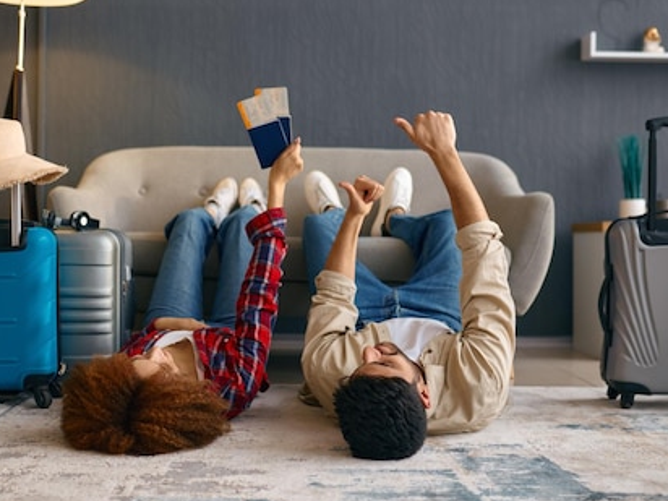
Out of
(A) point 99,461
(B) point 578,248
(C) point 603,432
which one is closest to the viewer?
(A) point 99,461

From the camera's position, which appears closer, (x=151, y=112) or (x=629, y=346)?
(x=629, y=346)

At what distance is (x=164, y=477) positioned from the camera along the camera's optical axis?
1675mm

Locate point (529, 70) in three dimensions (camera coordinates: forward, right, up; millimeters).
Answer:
(4213, 960, 886)

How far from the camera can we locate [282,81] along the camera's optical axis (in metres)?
4.17

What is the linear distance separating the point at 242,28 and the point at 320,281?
7.43 feet

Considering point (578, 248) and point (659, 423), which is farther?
point (578, 248)

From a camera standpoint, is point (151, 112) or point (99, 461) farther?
point (151, 112)

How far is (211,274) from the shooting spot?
312 cm

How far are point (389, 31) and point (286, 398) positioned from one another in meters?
2.22

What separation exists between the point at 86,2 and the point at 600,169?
8.68 feet

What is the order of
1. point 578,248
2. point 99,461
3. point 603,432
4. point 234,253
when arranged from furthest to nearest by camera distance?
point 578,248 > point 234,253 > point 603,432 > point 99,461

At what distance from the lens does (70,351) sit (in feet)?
8.67

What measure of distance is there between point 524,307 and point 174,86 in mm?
1998

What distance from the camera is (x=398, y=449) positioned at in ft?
5.88

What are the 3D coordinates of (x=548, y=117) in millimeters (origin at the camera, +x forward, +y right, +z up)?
(4227, 1056, 655)

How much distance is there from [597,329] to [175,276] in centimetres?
199

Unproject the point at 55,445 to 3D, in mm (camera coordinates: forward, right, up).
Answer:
(1936, -631, -441)

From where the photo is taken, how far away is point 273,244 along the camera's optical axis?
7.52ft

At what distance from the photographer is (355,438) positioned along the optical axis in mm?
1801

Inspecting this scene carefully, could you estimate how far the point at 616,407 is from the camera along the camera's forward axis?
8.36 ft

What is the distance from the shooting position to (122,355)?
1857mm

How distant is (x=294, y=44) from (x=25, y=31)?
4.30 feet
